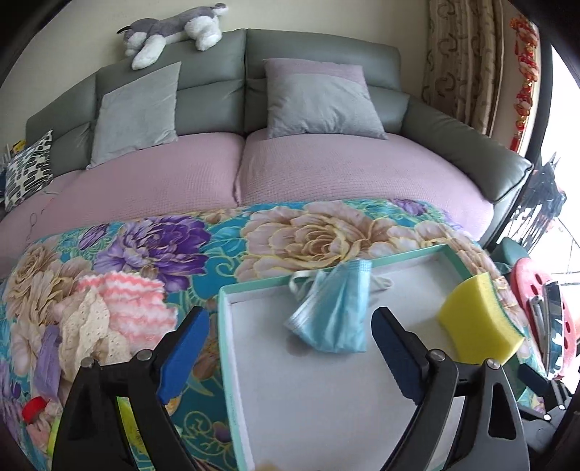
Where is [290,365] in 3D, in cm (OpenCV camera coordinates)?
(0.1, 10.4, 18.2)

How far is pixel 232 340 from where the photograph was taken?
197 millimetres

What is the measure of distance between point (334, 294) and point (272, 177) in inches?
12.85

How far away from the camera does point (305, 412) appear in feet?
0.49

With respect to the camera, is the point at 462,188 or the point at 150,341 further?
the point at 462,188

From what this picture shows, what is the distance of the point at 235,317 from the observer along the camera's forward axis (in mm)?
214

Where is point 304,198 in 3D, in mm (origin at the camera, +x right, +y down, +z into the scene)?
(28, -96, 409)

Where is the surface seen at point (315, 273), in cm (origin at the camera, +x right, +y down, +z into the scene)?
(2.6, 2.3, 21.7)

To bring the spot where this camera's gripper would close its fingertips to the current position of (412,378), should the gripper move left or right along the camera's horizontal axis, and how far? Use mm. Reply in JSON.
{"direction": "right", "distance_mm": 47}

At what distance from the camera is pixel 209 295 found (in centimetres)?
23.5

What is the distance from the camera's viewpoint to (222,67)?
0.67m

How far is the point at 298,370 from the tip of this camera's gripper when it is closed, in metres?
0.09

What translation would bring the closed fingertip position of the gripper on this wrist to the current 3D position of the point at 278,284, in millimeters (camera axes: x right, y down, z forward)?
(-10, 0, 89)

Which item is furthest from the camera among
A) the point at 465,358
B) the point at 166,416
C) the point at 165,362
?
the point at 465,358

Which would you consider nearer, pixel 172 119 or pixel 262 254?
pixel 262 254

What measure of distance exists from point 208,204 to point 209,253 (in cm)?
16.4

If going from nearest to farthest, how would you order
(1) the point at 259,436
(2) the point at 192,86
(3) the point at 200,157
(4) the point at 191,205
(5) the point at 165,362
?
(5) the point at 165,362 → (1) the point at 259,436 → (4) the point at 191,205 → (3) the point at 200,157 → (2) the point at 192,86

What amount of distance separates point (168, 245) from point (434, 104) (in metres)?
1.61

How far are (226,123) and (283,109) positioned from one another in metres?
0.28

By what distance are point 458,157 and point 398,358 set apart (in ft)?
2.82

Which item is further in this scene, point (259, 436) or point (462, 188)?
point (462, 188)

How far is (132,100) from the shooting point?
53.6 centimetres

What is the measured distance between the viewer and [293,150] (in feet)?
1.75

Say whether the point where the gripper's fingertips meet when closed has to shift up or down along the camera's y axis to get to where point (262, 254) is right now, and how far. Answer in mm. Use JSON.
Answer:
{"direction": "up", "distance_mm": 28}

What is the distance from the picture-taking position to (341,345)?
174 millimetres

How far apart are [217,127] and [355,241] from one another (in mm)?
747

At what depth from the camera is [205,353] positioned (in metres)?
0.19
